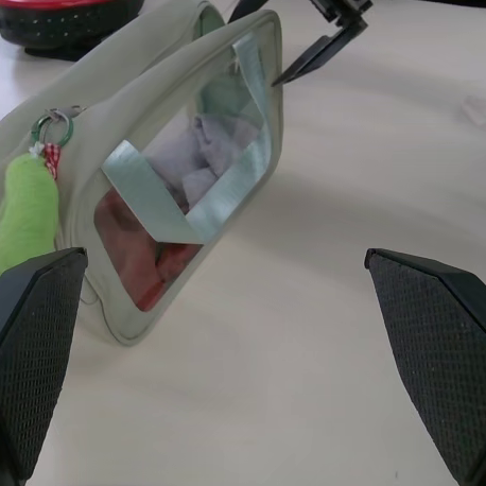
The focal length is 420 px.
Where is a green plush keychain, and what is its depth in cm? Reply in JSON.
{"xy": [27, 220], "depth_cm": 18.7}
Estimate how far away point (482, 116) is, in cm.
44.2
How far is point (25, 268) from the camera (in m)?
0.082
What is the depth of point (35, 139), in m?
0.210
